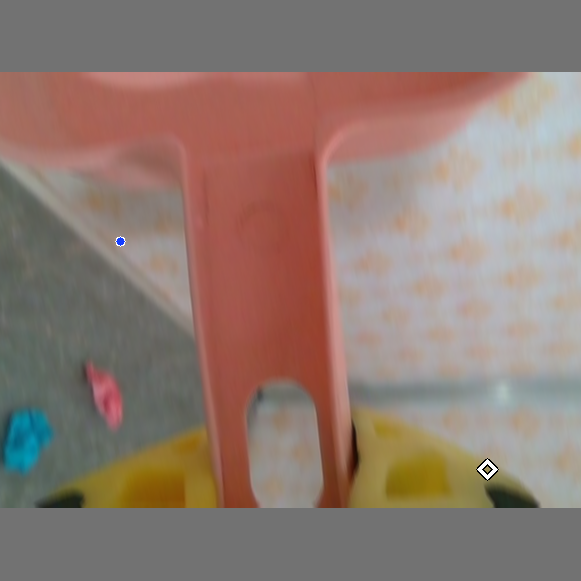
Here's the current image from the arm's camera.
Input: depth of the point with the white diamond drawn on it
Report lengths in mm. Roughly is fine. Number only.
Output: 68
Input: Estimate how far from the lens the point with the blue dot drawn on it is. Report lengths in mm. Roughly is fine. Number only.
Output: 644
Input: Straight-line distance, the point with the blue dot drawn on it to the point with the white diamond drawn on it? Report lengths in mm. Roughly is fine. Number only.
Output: 647
